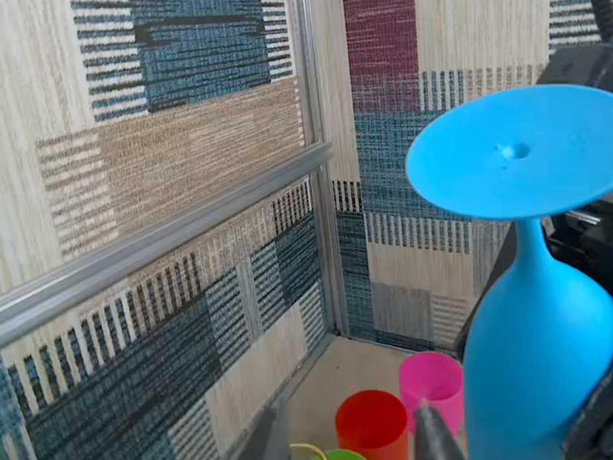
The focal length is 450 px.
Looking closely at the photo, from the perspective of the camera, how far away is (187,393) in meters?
0.687

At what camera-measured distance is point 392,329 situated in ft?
3.166

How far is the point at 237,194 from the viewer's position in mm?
636

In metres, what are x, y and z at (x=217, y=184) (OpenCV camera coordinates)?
(-0.130, -0.067, 0.683)

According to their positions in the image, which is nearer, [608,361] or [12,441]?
[608,361]

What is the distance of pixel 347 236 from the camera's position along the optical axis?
3.065 ft

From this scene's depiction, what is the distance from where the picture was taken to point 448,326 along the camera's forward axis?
2.916 ft

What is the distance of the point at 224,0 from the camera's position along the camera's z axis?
0.638m

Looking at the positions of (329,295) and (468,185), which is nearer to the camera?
(468,185)

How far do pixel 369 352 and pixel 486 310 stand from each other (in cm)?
74.1

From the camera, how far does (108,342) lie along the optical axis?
0.573 meters

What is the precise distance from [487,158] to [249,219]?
0.642 m

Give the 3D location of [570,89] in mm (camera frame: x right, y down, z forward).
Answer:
(91, -45, 141)

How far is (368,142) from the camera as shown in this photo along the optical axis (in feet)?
2.699

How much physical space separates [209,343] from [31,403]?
24.8 centimetres

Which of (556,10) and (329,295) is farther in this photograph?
(329,295)

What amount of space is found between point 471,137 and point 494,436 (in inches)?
4.65

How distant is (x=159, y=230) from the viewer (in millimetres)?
533

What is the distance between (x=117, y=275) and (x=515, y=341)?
1.392 feet

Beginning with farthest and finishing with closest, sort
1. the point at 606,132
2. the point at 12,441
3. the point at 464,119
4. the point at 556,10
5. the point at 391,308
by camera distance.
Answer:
the point at 391,308 → the point at 556,10 → the point at 12,441 → the point at 464,119 → the point at 606,132

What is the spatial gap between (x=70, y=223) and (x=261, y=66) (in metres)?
0.373

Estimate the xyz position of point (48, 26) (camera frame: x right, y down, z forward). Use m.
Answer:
(-0.250, -0.188, 0.446)

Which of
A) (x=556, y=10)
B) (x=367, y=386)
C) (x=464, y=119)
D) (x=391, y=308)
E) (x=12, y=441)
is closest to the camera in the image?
(x=464, y=119)
